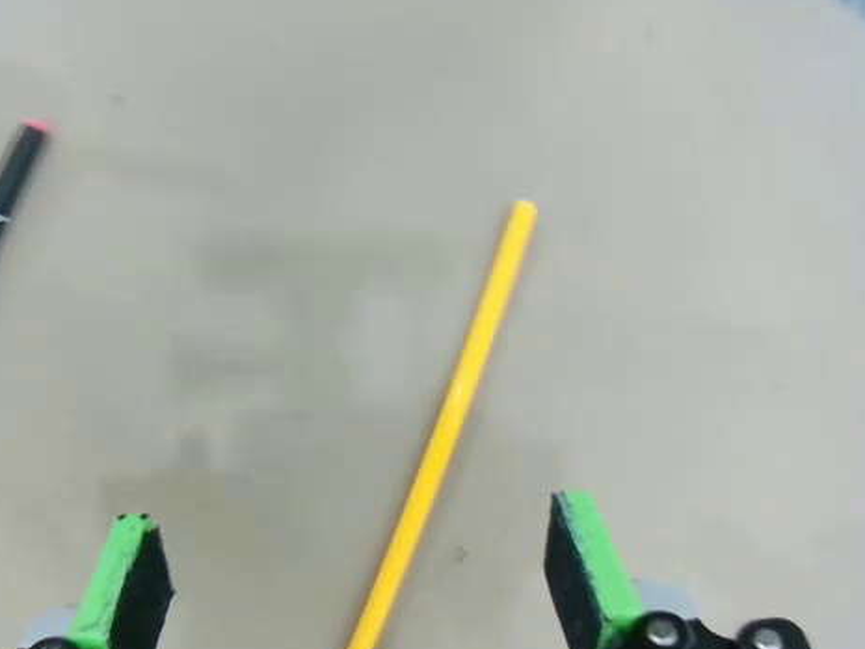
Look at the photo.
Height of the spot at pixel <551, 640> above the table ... 0.0 cm
